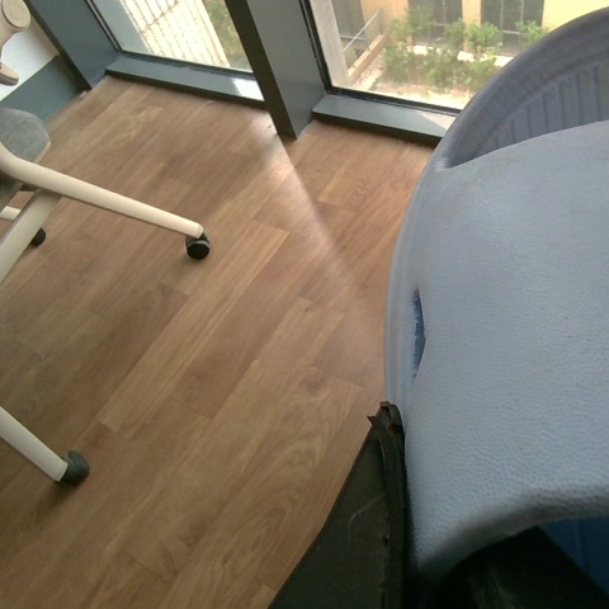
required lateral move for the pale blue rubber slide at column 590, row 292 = right
